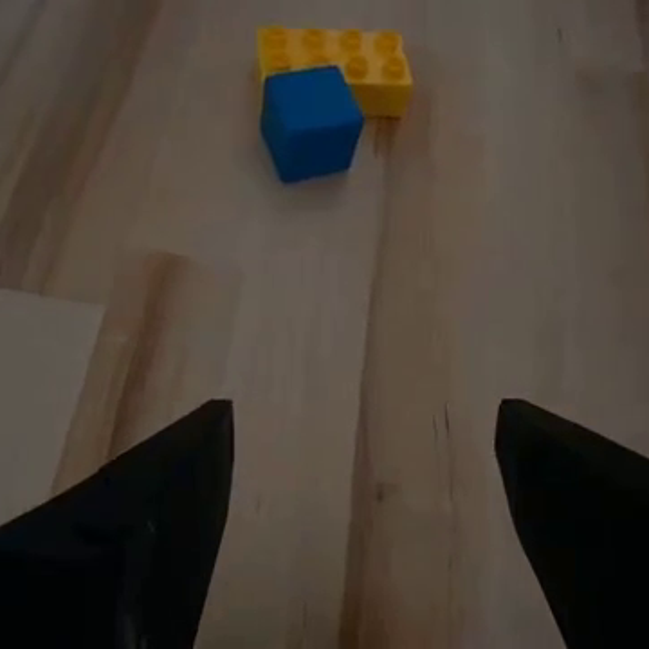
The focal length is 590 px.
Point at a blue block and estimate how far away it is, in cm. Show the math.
Position in the image: (309, 118)
Edges: (300, 70), (323, 174)
Span in the image = sqrt((323 - 300)^2 + (174 - 70)^2) = 107 px
Actual span ≈ 4.0 cm
Distance = focal length * actual span / span in the image = 590 * 4.0 / 107 = 22.1 cm
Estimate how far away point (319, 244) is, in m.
0.228
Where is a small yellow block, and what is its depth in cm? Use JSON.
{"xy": [365, 53], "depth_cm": 24.6}
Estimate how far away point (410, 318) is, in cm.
22.0
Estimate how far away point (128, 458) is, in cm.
8.1
